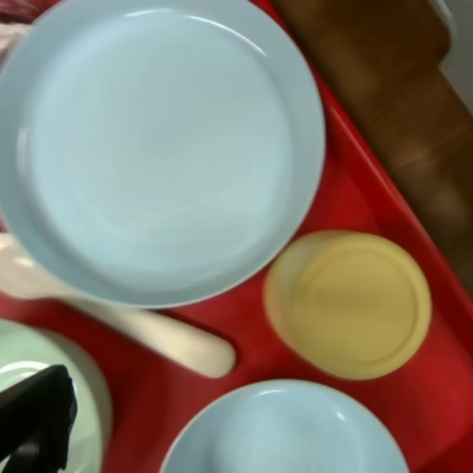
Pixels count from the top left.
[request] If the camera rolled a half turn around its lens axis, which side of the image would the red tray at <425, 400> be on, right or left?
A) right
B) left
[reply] B
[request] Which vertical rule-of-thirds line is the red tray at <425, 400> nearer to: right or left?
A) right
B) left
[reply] A
